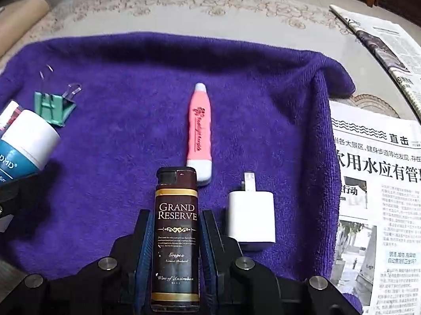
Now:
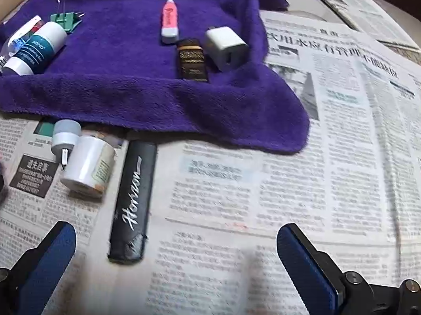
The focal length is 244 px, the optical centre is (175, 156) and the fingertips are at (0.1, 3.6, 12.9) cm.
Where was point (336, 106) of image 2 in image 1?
[393, 276]
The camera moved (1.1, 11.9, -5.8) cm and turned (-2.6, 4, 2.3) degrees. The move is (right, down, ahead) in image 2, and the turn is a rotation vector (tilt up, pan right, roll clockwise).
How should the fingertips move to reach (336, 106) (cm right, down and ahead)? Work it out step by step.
Same point in image 1: (393, 276)
Lens distortion: too large to triangulate
Depth by eye: about 17.7 cm
Right of the camera: about 14.1 cm
Down from the camera: about -4.4 cm
Offset = (right, down, depth) - fingertips = (14.1, -4.4, 17.7) - (0.1, 3.6, 12.9) = (14.0, -8.0, 4.8) cm
Between the fingers? no
